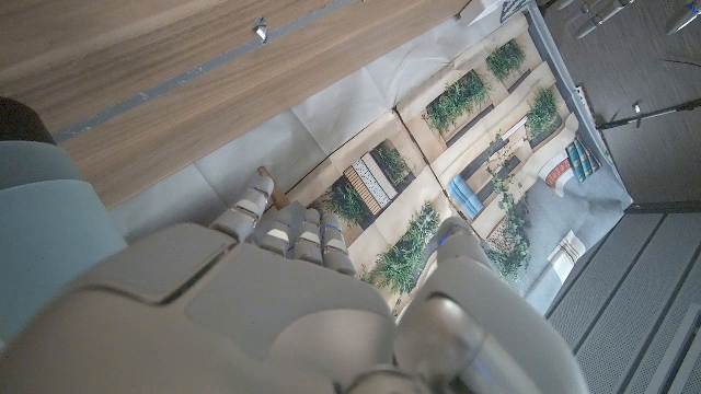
Between the spot at <180, 101> and the spot at <416, 286>, the greater distance from the camera belongs to the spot at <416, 286>.
The camera sees the spot at <197, 128> at a depth of 15.9 inches.
Between the spot at <158, 150> and the spot at <246, 158>, the lens is nearest to the spot at <158, 150>.
